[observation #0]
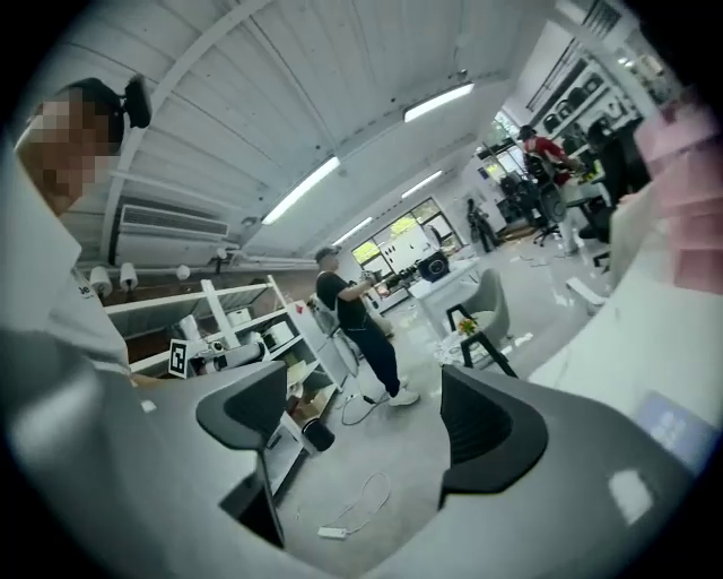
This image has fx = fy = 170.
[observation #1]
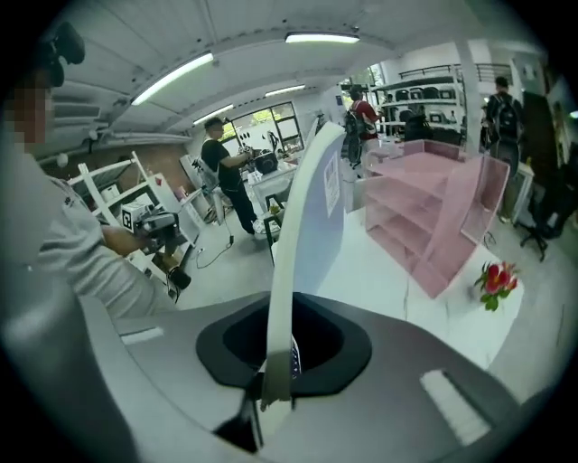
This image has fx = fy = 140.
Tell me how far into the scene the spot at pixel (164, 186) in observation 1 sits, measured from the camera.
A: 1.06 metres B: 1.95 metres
B

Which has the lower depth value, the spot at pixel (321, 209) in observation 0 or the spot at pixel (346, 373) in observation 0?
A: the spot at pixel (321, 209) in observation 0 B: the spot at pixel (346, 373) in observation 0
B

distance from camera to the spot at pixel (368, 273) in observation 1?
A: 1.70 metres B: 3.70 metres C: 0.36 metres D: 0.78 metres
C

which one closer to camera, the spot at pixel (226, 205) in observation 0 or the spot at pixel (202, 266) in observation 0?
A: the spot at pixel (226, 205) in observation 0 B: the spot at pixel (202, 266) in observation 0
A

